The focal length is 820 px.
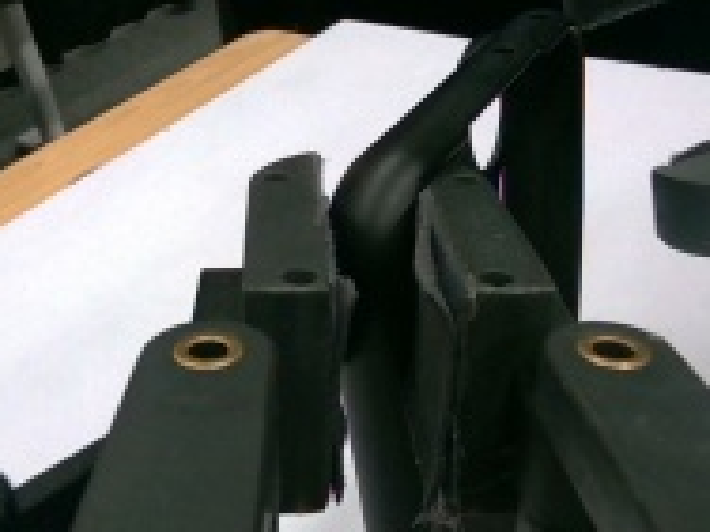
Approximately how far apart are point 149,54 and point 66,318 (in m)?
2.11

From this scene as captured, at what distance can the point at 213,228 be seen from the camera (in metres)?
0.44

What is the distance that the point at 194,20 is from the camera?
253.7cm

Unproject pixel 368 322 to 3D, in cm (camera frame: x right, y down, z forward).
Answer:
(0.2, 0.7, 10.3)

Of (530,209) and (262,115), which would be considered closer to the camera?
(530,209)

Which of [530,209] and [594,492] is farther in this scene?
[530,209]

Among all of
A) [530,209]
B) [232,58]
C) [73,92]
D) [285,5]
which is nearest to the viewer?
[530,209]

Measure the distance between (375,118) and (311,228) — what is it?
1.434 feet

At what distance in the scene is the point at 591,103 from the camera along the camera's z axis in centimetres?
50.5

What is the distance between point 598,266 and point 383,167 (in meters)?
0.30

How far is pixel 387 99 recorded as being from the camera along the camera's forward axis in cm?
54.3

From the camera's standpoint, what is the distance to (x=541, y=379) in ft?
0.25

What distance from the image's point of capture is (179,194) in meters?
0.47

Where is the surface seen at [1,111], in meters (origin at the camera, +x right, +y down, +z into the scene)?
(-0.976, -0.428, 2.208)

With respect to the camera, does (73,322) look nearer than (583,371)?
No

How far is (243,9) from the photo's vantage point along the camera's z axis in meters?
1.54

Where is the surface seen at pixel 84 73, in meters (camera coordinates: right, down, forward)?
(-0.771, -0.550, 2.294)

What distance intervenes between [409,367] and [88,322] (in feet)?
1.02

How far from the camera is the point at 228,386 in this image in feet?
0.23

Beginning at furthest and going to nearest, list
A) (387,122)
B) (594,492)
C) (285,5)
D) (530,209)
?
(285,5), (387,122), (530,209), (594,492)

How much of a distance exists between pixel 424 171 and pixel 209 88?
54.9cm

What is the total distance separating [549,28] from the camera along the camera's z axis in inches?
5.36

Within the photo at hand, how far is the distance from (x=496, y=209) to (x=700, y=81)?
0.47m
